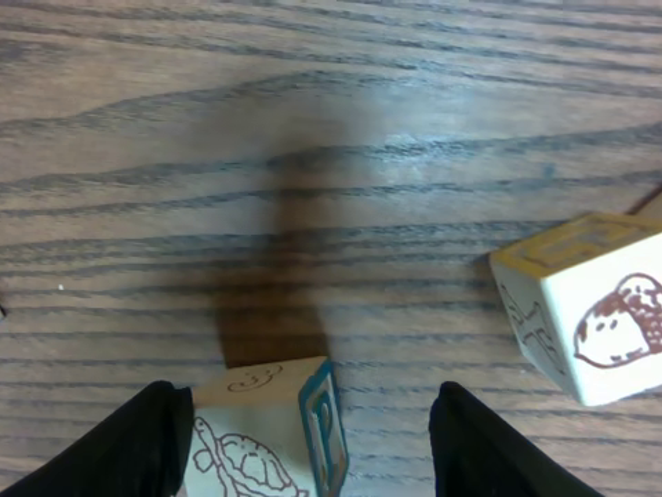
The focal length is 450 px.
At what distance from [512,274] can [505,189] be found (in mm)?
24

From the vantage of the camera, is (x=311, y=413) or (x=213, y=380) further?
(x=213, y=380)

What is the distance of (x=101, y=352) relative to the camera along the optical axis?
0.12 m

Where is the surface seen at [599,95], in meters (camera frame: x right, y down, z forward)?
(0.066, -0.038, 0.116)

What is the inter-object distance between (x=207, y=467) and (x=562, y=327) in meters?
0.08

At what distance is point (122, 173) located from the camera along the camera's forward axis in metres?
0.12

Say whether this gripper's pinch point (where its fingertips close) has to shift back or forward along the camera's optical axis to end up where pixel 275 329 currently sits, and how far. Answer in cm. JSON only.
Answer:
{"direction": "forward", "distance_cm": 2.8}

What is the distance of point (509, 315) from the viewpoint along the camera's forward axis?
0.397ft

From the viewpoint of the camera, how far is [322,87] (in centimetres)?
11.3

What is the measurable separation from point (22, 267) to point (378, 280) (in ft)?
0.32

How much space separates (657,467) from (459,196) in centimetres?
9.6

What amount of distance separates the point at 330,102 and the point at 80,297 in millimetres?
86

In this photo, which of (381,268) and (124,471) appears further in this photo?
(381,268)

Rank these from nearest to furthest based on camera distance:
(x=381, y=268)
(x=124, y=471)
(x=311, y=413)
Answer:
(x=124, y=471)
(x=311, y=413)
(x=381, y=268)

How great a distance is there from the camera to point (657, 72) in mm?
116

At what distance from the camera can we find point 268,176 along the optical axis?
11.6 cm

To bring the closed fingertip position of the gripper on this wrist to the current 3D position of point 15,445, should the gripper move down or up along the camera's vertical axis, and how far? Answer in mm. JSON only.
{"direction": "down", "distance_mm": 25}

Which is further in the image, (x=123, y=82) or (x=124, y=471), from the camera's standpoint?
(x=123, y=82)

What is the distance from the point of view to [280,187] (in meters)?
0.12

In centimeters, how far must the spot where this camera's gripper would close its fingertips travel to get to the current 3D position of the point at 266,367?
2.7

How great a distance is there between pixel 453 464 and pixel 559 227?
68 millimetres

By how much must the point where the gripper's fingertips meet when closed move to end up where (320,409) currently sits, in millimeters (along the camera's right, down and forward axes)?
(6, 4, 12)

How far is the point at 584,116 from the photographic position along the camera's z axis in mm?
117

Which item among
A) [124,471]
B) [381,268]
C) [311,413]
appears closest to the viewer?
[124,471]

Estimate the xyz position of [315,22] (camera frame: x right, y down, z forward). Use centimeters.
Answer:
(-0.4, -5.6, 11.1)

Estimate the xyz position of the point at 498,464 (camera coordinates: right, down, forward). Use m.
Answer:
(0.024, 0.032, 0.067)

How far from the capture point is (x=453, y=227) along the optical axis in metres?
0.12
